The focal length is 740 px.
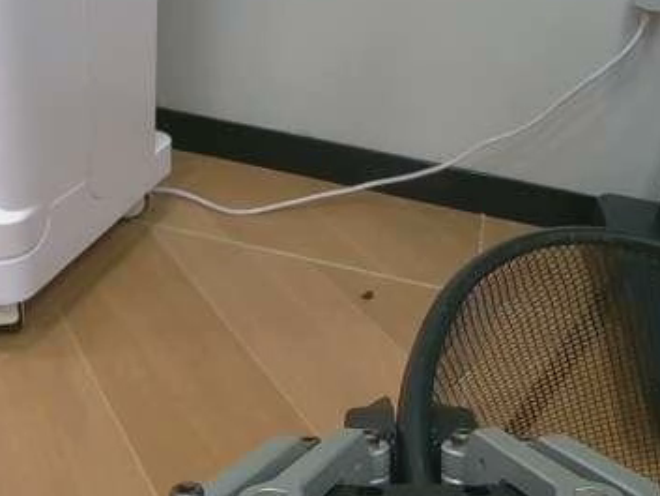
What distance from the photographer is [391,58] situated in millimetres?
983

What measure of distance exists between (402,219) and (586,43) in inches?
12.85

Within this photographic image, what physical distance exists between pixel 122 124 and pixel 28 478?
35.3 cm

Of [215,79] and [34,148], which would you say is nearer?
[34,148]

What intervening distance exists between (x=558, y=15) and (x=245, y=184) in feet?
1.540

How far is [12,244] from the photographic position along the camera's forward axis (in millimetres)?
602

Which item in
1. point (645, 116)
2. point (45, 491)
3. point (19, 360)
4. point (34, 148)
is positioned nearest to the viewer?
point (45, 491)

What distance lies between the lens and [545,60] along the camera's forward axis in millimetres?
935

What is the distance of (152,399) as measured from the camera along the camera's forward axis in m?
0.633

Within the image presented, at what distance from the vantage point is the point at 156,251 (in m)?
0.849

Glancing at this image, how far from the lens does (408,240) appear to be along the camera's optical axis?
94.8 centimetres

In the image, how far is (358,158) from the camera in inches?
41.19

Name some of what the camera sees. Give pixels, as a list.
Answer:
- trash bin [610, 335]

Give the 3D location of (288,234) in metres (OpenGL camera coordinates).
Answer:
(-0.050, 0.017, -0.920)

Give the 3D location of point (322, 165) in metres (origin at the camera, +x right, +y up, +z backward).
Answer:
(-0.009, 0.119, -1.063)

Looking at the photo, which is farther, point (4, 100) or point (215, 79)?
point (215, 79)

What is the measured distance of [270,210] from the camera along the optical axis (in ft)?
3.187

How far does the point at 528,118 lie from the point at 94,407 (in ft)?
2.161
